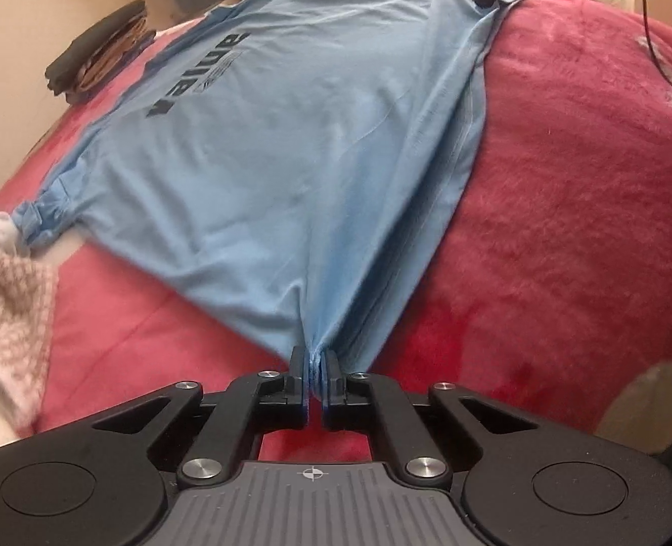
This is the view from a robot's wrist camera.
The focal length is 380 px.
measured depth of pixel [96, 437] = 0.060 m
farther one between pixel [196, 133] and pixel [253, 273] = pixel [196, 133]
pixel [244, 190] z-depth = 0.251 m
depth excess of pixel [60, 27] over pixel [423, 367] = 0.869 m
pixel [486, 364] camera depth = 0.154 m
